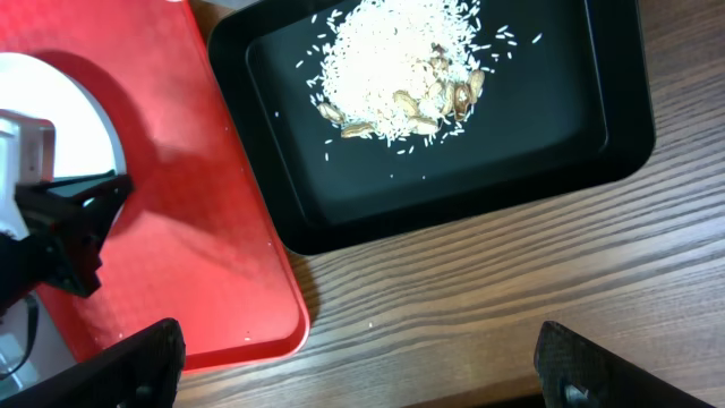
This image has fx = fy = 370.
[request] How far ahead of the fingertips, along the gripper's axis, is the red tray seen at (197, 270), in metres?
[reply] 0.233 metres
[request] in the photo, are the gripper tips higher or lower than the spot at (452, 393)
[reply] Higher
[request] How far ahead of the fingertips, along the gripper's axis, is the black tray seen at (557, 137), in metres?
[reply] 0.198 metres
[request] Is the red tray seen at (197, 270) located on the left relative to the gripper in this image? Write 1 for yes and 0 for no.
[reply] 1
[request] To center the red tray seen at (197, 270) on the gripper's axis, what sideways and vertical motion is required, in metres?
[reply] Left by 0.163 metres; down by 0.143 metres
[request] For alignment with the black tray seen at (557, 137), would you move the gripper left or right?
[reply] Right
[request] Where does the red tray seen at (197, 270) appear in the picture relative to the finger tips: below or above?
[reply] Above
